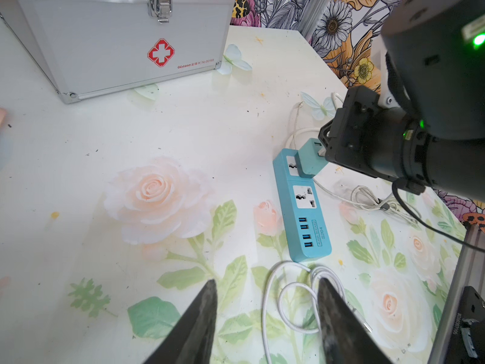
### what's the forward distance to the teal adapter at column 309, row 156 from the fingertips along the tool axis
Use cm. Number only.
22

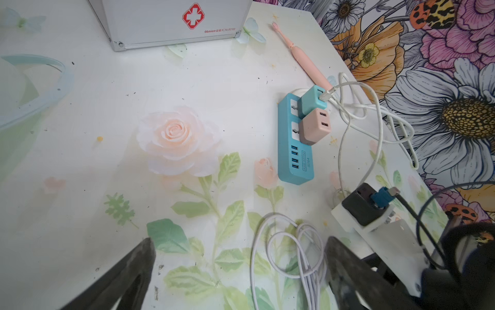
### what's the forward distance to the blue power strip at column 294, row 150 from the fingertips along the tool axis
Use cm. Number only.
20

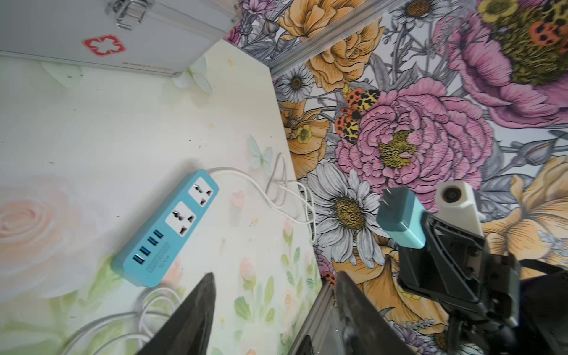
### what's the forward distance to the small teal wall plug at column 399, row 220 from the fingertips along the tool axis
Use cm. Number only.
8

